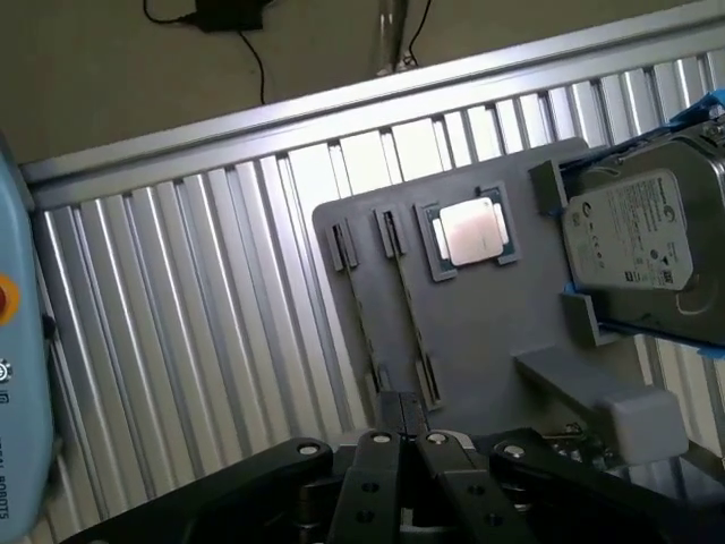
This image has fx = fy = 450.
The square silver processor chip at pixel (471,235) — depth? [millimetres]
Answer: 311 millimetres
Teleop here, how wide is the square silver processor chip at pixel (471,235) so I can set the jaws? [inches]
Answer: 1.9 inches
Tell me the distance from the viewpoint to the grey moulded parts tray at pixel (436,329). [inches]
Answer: 12.8 inches
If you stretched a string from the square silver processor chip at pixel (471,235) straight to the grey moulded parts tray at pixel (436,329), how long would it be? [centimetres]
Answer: 7.2 centimetres
